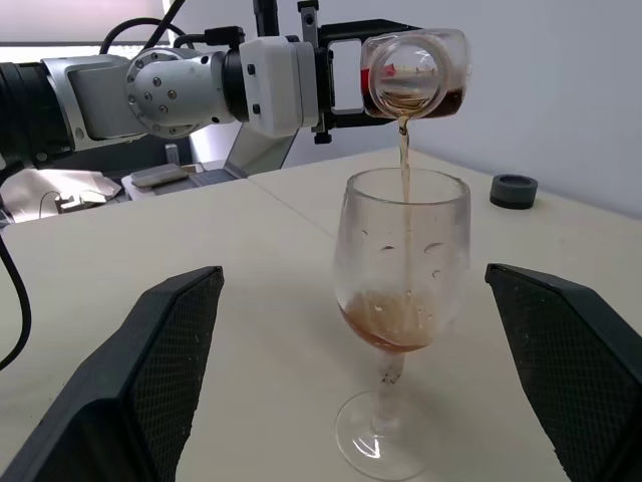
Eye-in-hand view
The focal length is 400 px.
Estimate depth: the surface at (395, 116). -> 20.5 centimeters
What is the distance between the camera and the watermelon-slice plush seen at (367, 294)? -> Not visible
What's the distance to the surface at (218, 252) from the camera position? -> 49.1 centimeters
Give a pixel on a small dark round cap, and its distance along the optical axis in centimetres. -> (515, 188), 57.3 centimeters
